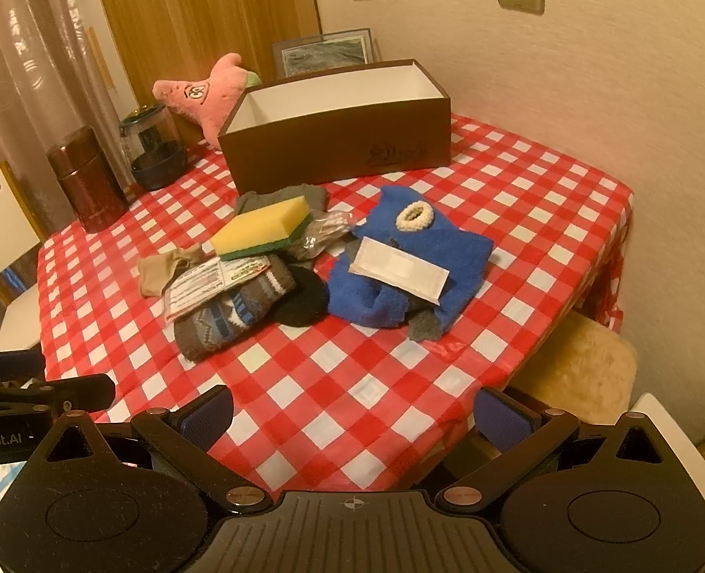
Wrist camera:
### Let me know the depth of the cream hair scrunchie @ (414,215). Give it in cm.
46.4 cm

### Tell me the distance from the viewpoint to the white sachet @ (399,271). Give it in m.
0.348 m

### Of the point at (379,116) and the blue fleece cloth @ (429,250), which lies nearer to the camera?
the blue fleece cloth @ (429,250)

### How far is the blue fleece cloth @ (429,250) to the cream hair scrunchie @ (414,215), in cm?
10.9 cm

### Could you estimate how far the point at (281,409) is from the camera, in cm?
32.1 cm

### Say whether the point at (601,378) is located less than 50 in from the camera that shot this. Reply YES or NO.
YES

